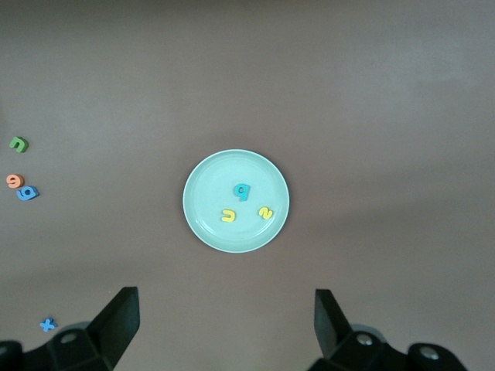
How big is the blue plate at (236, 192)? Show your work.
Physical span ~ 19.9 cm
Edges: (182, 200), (288, 200)
Apparent span = 288 - 182 = 106 px
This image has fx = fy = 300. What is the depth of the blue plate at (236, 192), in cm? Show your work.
Depth = focal length * physical span / apparent span = 300 * 19.9 / 106 = 56.3 cm
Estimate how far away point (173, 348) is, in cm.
63.8
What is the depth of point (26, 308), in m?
0.617
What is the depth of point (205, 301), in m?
0.620
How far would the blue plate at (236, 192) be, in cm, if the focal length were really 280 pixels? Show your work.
Depth = focal length * physical span / apparent span = 280 * 19.9 / 106 = 52.6 cm
